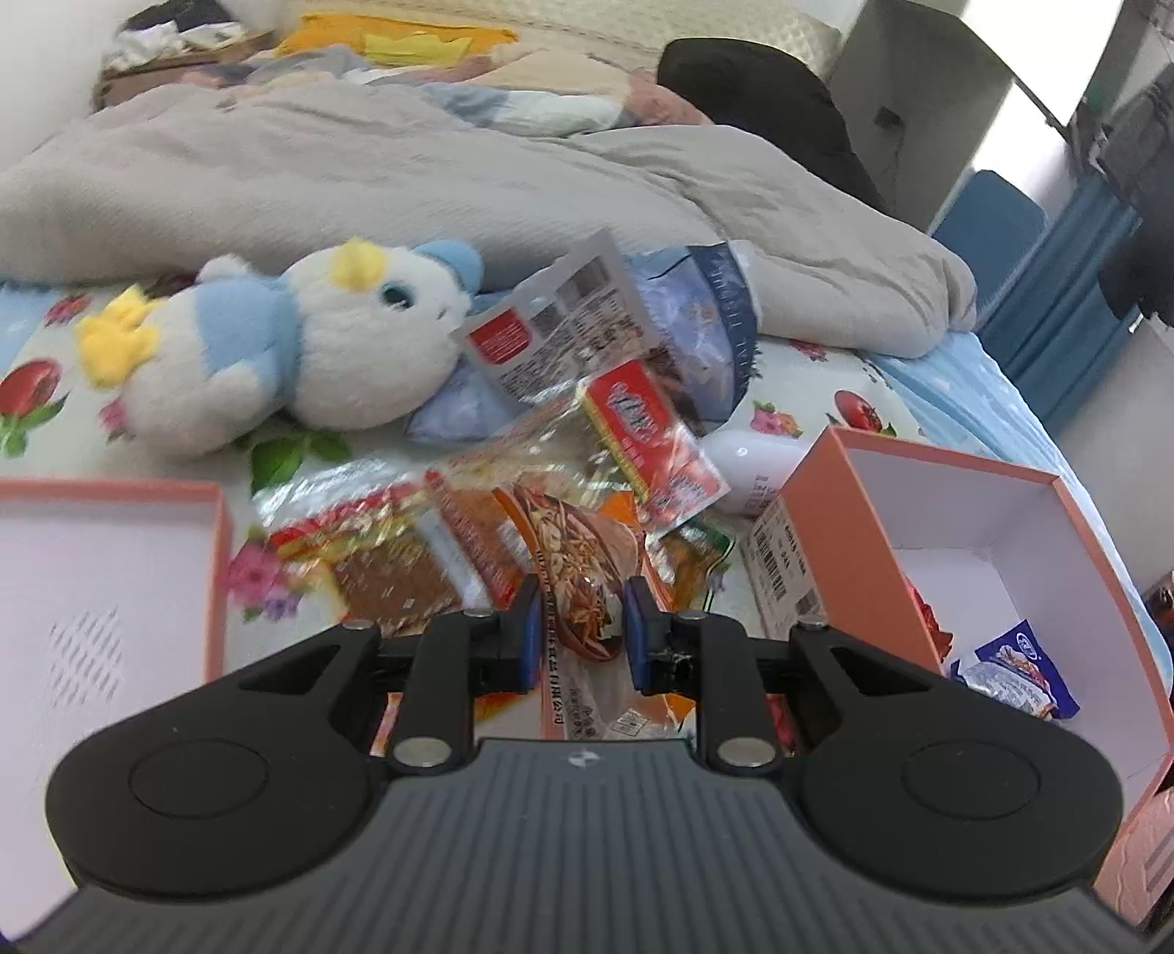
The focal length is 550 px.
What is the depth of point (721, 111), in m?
0.95
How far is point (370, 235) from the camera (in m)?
0.38
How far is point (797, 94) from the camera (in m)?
0.87
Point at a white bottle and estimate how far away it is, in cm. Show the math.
Position in the image: (756, 465)
Edges: (742, 515), (758, 431)
Size in the image = √((758 − 742)² + (515 − 431)²) = 86 px
True size ≈ 5.8 cm
Depth = focal length × true size / size in the image = 550 × 5.8 / 86 = 37.1 cm
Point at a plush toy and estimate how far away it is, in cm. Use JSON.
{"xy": [344, 343], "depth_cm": 27.4}
